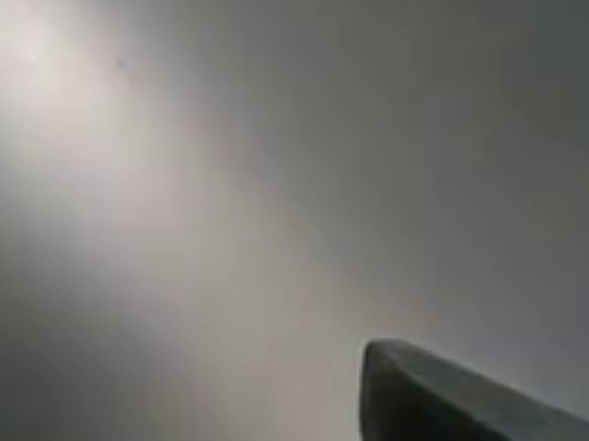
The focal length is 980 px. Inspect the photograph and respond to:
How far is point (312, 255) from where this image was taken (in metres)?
0.289

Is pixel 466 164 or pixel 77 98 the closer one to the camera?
pixel 77 98

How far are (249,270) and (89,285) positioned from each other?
0.046 meters

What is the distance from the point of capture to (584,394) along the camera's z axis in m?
0.309

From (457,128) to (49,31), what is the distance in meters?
0.122

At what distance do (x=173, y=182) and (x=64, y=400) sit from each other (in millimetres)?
68

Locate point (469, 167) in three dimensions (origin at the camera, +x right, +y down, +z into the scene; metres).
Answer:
(0.048, -0.015, 0.305)

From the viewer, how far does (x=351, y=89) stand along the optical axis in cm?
29.6

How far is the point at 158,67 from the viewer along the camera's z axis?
0.280 metres

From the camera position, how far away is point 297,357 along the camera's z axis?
28.5cm

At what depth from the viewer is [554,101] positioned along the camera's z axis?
1.030 feet

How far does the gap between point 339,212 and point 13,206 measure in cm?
9.3

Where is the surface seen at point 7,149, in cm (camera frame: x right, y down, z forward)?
(-8.0, -2.0, 26.5)

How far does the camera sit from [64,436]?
0.867ft

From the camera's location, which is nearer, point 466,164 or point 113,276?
point 113,276

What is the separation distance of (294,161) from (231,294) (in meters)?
0.042

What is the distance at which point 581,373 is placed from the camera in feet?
1.015

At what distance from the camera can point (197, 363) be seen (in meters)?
0.277

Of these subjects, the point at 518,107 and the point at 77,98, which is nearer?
the point at 77,98

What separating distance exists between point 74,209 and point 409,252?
0.097 metres

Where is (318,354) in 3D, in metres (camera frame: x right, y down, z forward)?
(0.005, 0.038, 0.287)
